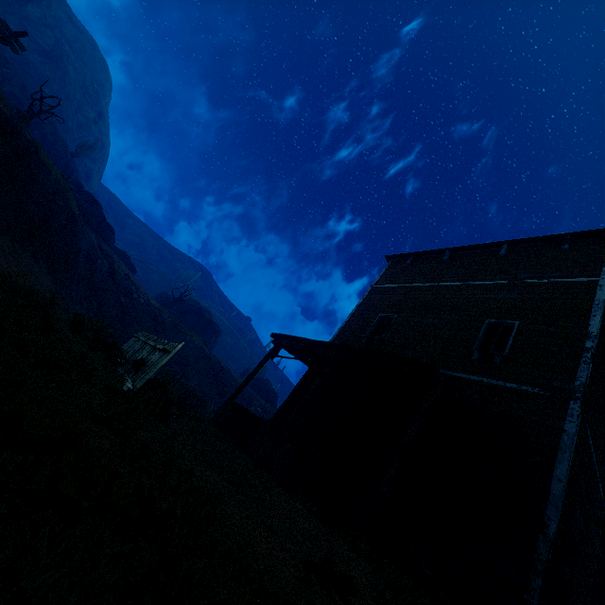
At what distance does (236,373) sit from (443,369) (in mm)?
54050

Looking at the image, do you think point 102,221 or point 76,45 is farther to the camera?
point 76,45

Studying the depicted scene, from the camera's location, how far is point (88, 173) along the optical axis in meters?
55.7

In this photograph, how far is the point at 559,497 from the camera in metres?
5.43

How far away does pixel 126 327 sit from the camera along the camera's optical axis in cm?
2336

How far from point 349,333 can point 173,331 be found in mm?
20105

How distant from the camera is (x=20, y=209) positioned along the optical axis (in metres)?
12.7

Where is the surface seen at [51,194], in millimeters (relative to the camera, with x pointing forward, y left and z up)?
(15086, 12517, 5398)

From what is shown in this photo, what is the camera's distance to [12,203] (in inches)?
484

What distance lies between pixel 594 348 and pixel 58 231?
2140 cm

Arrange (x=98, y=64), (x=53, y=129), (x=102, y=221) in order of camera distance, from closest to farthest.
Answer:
1. (x=102, y=221)
2. (x=53, y=129)
3. (x=98, y=64)

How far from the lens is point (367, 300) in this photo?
1381cm

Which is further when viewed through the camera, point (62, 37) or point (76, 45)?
point (76, 45)

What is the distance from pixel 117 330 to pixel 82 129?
48373mm

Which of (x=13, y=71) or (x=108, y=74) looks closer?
(x=13, y=71)

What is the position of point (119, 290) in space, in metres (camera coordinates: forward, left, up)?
(25.34, 15.33, 0.99)

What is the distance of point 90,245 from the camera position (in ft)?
74.3

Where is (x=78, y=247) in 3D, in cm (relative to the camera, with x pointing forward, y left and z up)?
(1833, 1355, 335)

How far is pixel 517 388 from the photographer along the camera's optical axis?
7.27m

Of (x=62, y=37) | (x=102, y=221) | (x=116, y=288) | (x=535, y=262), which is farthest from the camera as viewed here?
(x=62, y=37)

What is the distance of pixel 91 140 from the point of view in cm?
5394

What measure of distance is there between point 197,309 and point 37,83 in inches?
1392

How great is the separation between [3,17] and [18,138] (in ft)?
142
